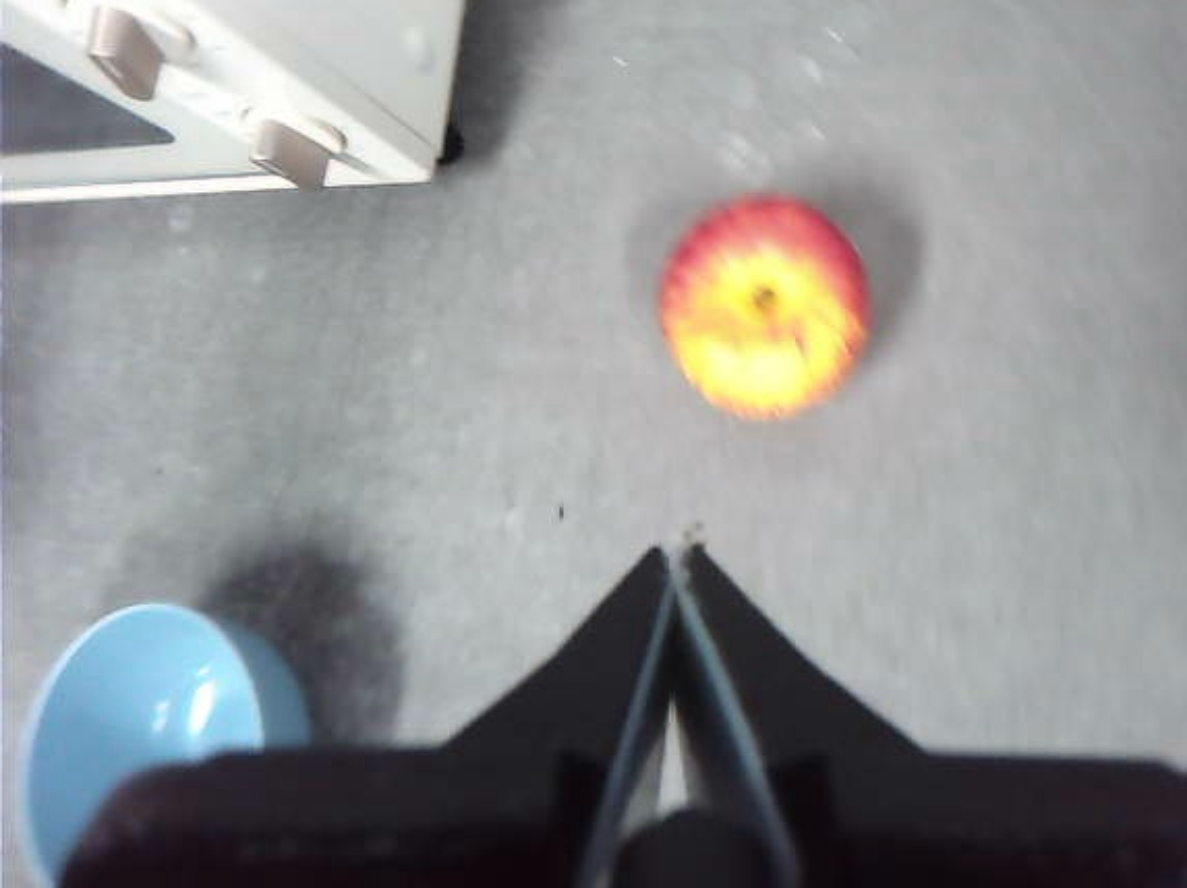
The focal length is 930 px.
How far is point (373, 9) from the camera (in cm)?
35.8
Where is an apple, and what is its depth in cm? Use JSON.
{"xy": [767, 288], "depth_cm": 31.2}
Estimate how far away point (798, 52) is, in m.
0.391
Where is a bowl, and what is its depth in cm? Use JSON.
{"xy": [162, 686], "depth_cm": 40.4}
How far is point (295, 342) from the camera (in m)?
0.446
